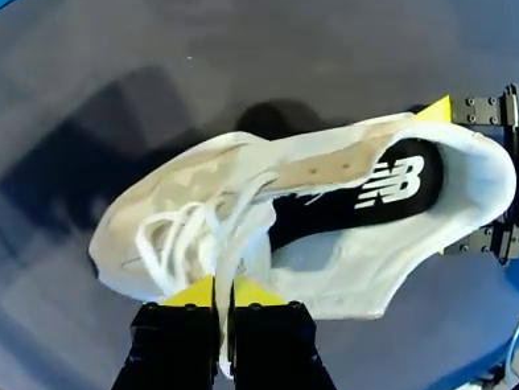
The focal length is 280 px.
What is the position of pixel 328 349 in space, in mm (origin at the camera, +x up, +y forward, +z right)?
(-161, 254, 75)

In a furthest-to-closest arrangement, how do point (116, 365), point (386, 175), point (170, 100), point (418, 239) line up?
point (116, 365)
point (170, 100)
point (386, 175)
point (418, 239)

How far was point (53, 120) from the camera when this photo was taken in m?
0.202

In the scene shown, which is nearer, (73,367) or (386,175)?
(386,175)

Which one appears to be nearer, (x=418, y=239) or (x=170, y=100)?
(x=418, y=239)

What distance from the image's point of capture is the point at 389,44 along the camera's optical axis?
8.05 inches

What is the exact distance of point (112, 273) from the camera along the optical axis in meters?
0.161

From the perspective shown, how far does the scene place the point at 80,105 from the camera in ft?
0.660

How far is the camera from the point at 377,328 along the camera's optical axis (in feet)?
0.828

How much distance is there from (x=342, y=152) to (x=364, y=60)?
0.429 feet

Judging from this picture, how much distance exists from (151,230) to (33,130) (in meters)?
0.189

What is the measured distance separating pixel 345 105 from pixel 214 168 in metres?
0.123

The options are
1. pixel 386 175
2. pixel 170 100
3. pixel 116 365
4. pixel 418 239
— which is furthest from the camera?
pixel 116 365

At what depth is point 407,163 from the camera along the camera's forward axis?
182 mm

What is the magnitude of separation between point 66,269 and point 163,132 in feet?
0.572

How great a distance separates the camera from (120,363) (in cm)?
25.1

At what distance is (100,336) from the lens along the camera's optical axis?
0.799ft

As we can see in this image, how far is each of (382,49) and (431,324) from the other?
0.298 m

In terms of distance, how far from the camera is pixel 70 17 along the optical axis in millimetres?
183

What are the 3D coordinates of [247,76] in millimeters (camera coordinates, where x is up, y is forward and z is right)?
(93, 205, -8)

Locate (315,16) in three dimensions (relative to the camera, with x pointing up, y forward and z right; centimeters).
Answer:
(14.8, 19.8, 5.2)

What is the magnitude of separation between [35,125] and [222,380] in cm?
33.0
